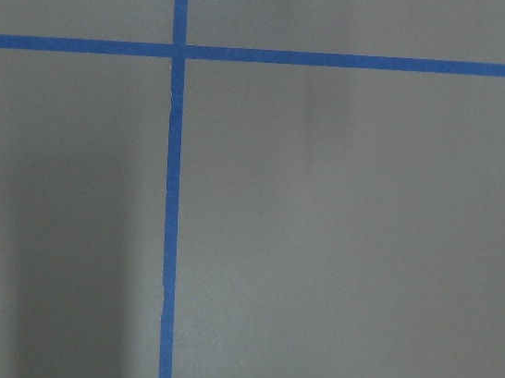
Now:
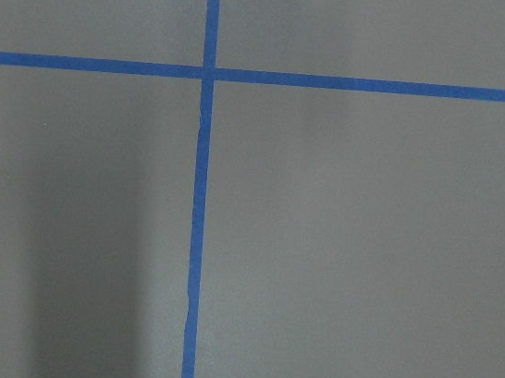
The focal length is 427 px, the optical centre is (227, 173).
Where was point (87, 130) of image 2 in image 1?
[51, 114]
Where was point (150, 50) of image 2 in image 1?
[116, 27]
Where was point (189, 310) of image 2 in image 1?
[165, 300]
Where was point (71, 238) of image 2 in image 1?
[38, 229]
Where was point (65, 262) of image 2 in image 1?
[33, 254]
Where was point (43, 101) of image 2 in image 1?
[3, 84]
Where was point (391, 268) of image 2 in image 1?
[375, 252]
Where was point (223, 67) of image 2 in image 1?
[195, 45]
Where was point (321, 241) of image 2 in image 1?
[301, 225]
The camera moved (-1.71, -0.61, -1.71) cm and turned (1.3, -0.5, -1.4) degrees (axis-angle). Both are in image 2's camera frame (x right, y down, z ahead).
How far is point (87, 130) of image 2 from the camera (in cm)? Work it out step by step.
Same point in image 1: (51, 114)
Lens distortion: small
With the camera's turn undone = (51, 114) rotated by (-1.3, 0.5, 1.4) degrees = (57, 120)
Parallax in x = 57 - 87 = -30 px
Pixels from centre = 57 - 227 = -170 px
Depth = (focal length · move right - pixels from centre · move ahead) / parallax = (427 · (-1.71) - (-170) · (-1.71)) / (-30) = (-730.17 - 290.7) / (-30) = -1020.87 / (-30) = 34.0 cm
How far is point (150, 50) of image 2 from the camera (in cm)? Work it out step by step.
Same point in image 1: (116, 27)
Lens distortion: small
With the camera's turn undone = (116, 27) rotated by (-1.3, 0.5, 1.4) degrees = (124, 35)
Parallax in x = 124 - 150 = -26 px
Pixels from centre = 124 - 227 = -103 px
Depth = (focal length · move right - pixels from centre · move ahead) / parallax = (427 · (-1.71) - (-103) · (-1.71)) / (-26) = (-730.17 - 176.13) / (-26) = -906.3 / (-26) = 34.9 cm
